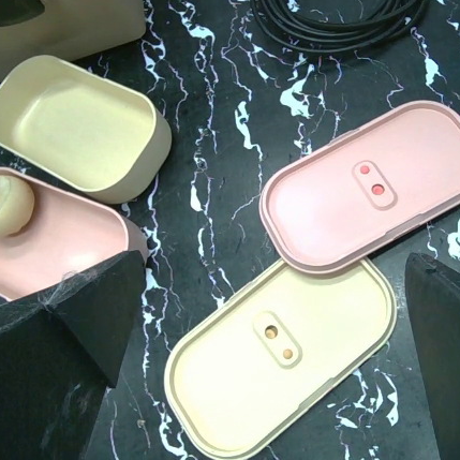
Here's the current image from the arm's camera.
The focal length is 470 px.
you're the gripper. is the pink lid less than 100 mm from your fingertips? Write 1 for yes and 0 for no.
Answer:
0
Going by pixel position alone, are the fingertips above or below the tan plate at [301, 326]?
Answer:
above
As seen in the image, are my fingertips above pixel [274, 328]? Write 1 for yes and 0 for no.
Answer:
1
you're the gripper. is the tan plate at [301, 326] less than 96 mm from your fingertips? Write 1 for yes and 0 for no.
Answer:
0
